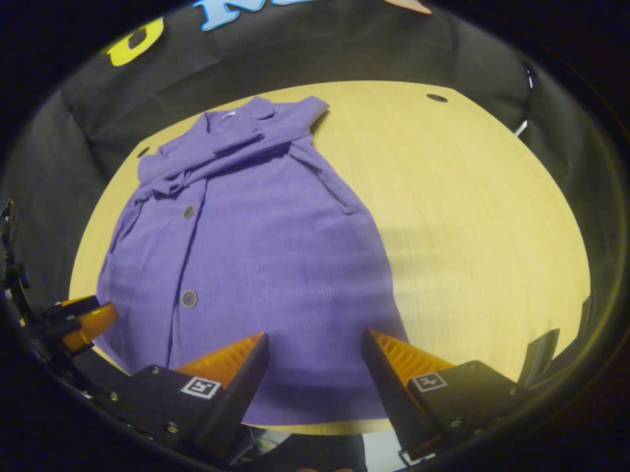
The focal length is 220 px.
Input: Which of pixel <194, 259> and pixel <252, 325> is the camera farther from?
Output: Pixel <194, 259>.
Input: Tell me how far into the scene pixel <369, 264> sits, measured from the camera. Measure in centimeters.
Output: Approximately 18.0 cm.
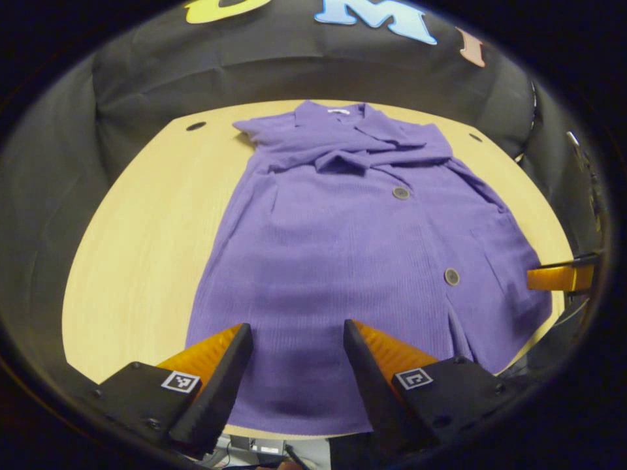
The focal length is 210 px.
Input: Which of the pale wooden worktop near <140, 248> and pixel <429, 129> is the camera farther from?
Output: Pixel <429, 129>.
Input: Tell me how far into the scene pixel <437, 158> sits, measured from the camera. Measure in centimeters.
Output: Approximately 27.6 cm.
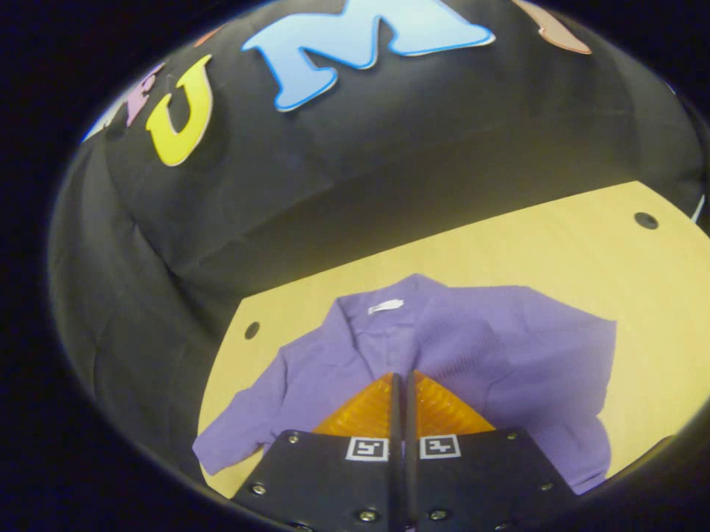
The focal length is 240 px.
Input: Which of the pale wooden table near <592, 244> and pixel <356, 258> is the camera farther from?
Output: Pixel <356, 258>.
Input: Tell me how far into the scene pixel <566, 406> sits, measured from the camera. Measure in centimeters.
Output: Approximately 10.6 cm.
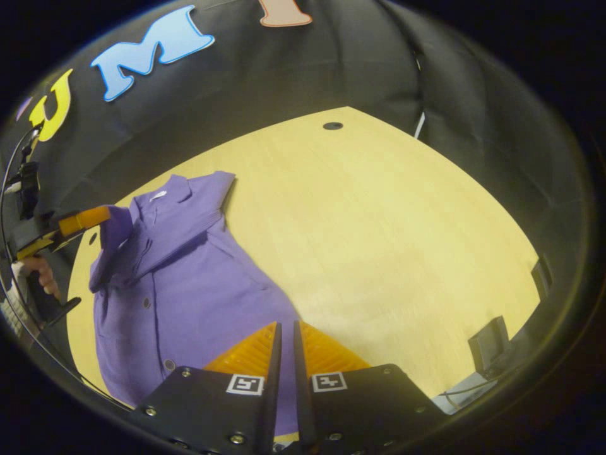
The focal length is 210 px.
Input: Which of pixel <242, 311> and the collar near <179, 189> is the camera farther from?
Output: The collar near <179, 189>.
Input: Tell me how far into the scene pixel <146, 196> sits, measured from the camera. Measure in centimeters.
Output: Approximately 44.4 cm.
